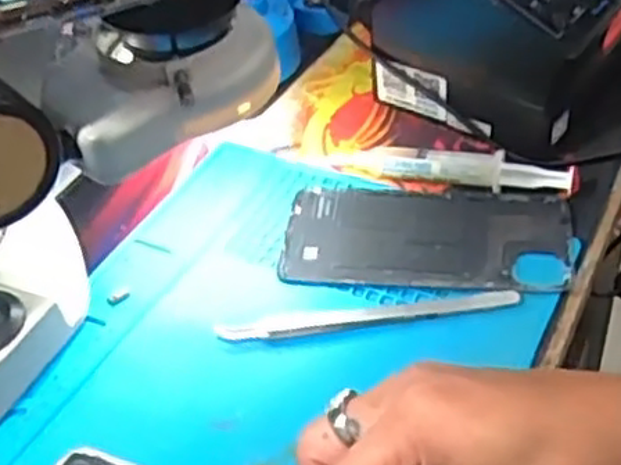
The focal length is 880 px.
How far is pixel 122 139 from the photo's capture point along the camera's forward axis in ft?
1.271

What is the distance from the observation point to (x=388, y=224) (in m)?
0.485

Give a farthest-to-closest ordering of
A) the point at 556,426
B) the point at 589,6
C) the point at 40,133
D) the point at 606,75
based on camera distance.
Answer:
the point at 606,75 > the point at 589,6 > the point at 40,133 > the point at 556,426

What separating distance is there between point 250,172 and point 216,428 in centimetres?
18.5

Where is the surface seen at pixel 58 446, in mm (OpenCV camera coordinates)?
(-108, 93, 400)

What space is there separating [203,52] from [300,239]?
0.122 metres

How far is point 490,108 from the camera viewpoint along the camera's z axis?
1.691 ft

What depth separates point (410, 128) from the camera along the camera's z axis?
1.816 ft

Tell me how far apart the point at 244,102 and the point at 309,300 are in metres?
0.106

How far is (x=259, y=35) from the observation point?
1.386ft

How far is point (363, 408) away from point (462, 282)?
13.9 centimetres

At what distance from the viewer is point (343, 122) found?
22.31 inches

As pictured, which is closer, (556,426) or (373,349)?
(556,426)

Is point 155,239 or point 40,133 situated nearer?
point 40,133

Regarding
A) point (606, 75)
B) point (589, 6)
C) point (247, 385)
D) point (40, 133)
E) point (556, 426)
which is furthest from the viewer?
point (606, 75)

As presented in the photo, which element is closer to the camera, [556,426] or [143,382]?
[556,426]

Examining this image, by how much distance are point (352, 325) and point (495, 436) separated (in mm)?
151

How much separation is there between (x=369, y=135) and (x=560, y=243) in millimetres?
144

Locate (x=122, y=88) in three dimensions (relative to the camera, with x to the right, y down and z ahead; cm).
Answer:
(-8.2, -6.4, 40.6)

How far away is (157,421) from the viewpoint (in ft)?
1.335

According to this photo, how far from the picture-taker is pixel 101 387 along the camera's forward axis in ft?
1.395

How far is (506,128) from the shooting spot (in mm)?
519

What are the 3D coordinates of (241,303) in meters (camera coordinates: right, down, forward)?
(-0.034, 0.036, 0.453)
